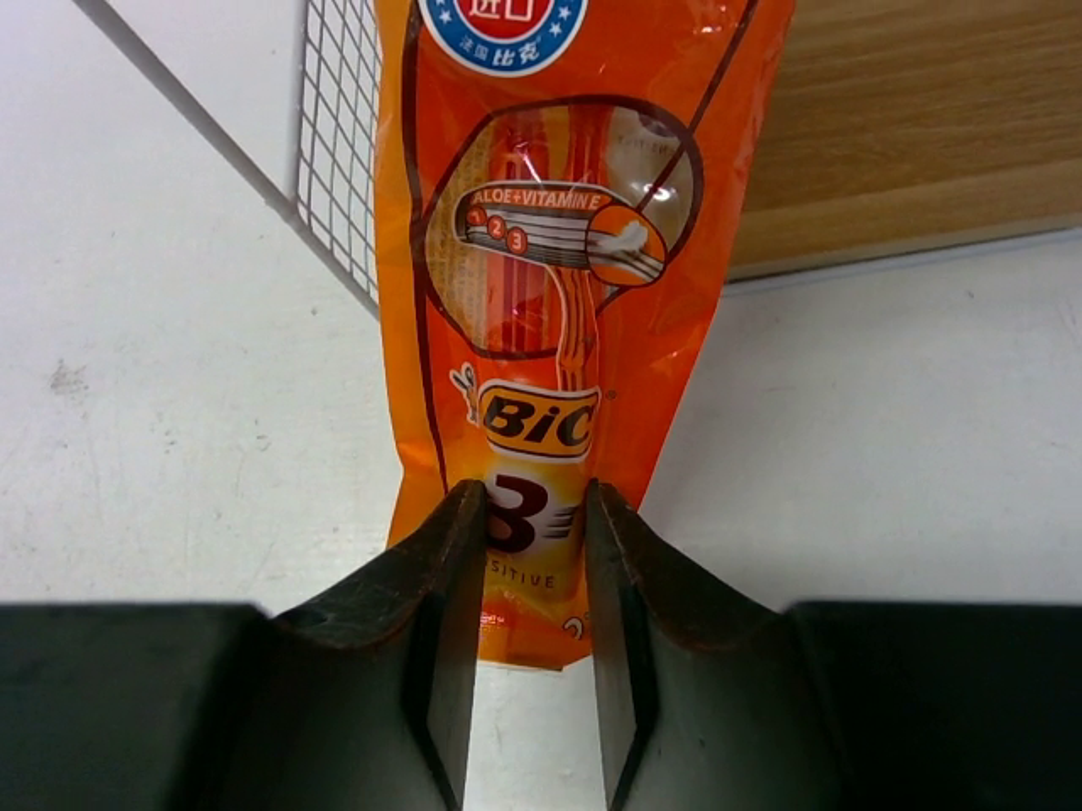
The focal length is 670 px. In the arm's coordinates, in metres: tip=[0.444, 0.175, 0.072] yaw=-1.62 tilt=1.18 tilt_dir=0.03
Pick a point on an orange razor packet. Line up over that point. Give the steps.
Orange razor packet: at (565, 142)
Going straight down, the gripper lands at: (524, 487)
Error right in the image: about 0.019 m
Error up in the image: about 0.047 m
Image right, in the arm's axes = (cos(yaw), sin(yaw)) = (cos(-1.62), sin(-1.62)) = (-0.049, -0.999)
Image up, in the arm's axes = (-sin(yaw), cos(yaw)) = (0.999, -0.049)
Move = error right * image right + error up * image up = 0.019 * (-0.049, -0.999) + 0.047 * (0.999, -0.049) = (0.046, -0.021) m
Target = tip + move = (0.444, 0.175) + (0.046, -0.021) = (0.490, 0.154) m
Distance to move = sqrt(0.046^2 + (-0.021)^2) = 0.051 m
Lined up before the move (within 0.02 m)? 0.051 >= 0.02, so no
